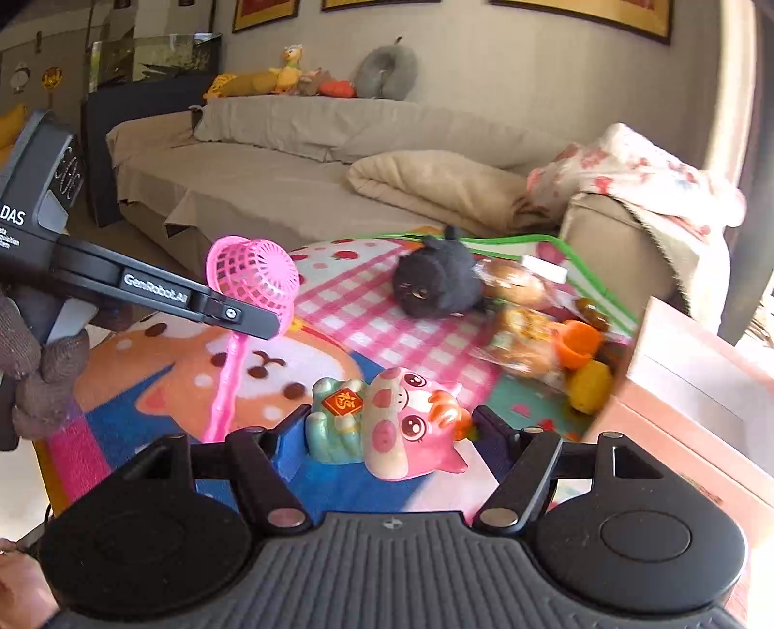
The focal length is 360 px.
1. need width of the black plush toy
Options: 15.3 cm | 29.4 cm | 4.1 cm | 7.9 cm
7.9 cm
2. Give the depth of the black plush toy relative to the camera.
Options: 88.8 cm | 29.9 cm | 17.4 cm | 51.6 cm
29.9 cm
